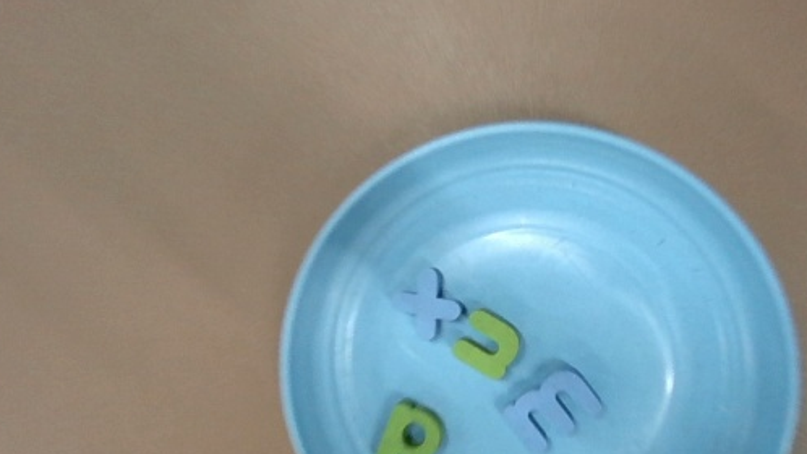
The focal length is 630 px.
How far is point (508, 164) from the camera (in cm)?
24.5
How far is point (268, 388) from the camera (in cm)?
29.4
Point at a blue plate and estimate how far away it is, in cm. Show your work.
Pixel: (686, 325)
Endpoints: (295, 449), (781, 289)
Apparent span = sqrt((781 - 295)**2 + (449 - 289)**2) = 512 px
True span ~ 19.9 cm
Distance = focal length * true span / apparent span = 630 * 19.9 / 512 = 24.5 cm
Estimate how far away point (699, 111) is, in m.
0.240
